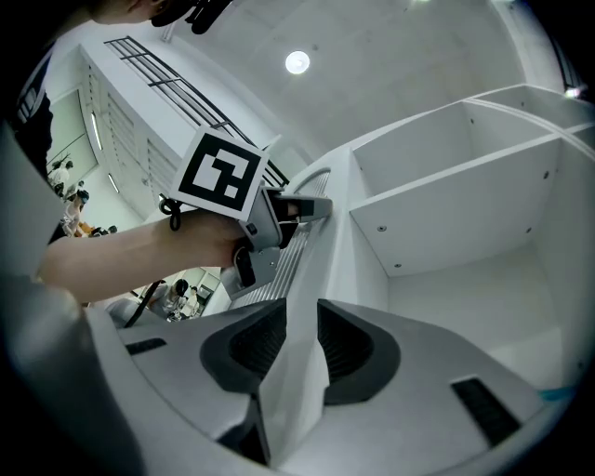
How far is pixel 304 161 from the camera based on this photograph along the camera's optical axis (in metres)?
3.86

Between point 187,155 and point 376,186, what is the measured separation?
0.54 meters

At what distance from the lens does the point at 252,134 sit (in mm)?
2892

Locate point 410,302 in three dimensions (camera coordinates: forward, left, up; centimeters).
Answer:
(24.2, -24.5, -15.0)

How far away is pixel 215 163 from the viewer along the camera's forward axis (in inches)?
3.75

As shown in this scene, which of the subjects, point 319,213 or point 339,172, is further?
point 339,172

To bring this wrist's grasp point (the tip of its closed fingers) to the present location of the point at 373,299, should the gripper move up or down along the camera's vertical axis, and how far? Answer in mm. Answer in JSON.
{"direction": "down", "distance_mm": 56}

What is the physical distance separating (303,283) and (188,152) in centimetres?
17.3

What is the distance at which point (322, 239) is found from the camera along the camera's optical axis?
0.20m

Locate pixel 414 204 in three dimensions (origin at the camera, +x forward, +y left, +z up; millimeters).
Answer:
(163, -163, 42)

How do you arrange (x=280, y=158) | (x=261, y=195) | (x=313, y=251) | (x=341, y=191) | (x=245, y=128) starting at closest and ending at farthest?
(x=261, y=195) → (x=313, y=251) → (x=341, y=191) → (x=245, y=128) → (x=280, y=158)

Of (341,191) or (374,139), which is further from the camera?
(374,139)

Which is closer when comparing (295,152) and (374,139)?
(374,139)

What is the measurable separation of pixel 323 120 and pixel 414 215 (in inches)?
180.06

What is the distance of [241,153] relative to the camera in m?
0.10

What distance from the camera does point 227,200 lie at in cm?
10.3

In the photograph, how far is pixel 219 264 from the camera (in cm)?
14.0

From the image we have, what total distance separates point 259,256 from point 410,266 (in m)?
0.31

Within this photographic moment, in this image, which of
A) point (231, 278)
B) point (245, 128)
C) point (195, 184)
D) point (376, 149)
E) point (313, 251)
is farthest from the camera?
point (245, 128)

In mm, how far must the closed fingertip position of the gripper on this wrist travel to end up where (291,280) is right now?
83

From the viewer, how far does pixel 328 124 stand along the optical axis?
341.9 cm

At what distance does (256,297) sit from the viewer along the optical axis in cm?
22.1

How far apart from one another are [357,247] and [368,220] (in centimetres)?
5.0

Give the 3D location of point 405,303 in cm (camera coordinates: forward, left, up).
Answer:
(24.7, -23.7, -15.4)

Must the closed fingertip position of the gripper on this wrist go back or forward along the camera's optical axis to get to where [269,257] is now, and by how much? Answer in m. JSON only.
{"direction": "forward", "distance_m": 0.052}

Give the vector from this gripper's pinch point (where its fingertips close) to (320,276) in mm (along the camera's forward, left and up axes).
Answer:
(46, -32, 5)

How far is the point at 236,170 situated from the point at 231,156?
0.042 ft
